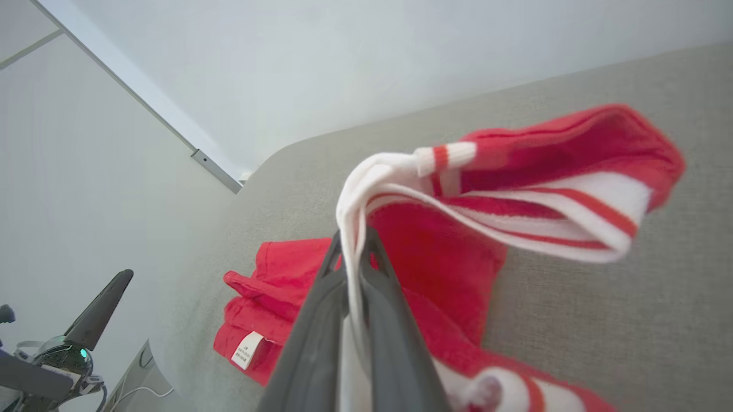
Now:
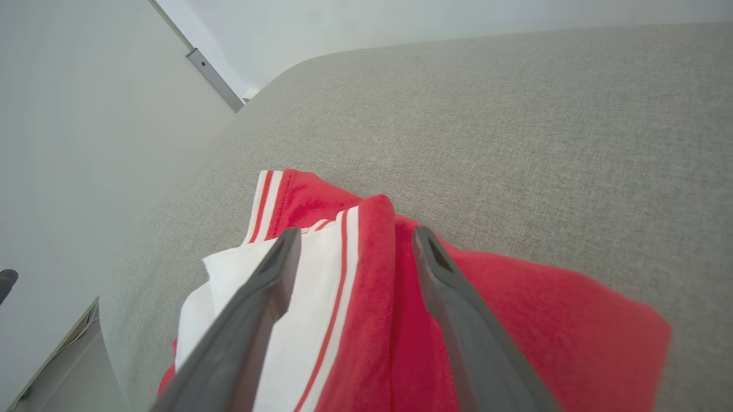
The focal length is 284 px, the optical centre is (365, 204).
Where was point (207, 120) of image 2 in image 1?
[214, 203]
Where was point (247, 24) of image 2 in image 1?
[235, 124]
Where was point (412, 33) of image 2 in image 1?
[349, 107]
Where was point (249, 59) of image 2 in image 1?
[241, 148]
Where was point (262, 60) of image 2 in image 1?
[251, 147]
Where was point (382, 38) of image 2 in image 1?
[331, 114]
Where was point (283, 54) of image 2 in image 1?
[266, 139]
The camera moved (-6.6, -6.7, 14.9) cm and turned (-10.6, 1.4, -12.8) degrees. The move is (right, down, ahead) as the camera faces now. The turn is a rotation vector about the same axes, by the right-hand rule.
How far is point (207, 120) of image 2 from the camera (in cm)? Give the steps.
In image 1: (214, 203)
Lens distortion: small
Without the rotation = (214, 203) rotated by (10.6, -1.4, 12.8) degrees = (211, 114)
Shift in y = 114 - 120 = -6 px, too small to triangulate
Depth by eye ≈ 96.6 cm
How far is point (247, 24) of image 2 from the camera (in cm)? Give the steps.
In image 1: (235, 124)
Lens distortion: small
Without the rotation = (235, 124) rotated by (10.6, -1.4, 12.8) degrees = (244, 31)
Shift in y = 31 - 24 = 7 px, too small to triangulate
Depth by eye ≈ 70.2 cm
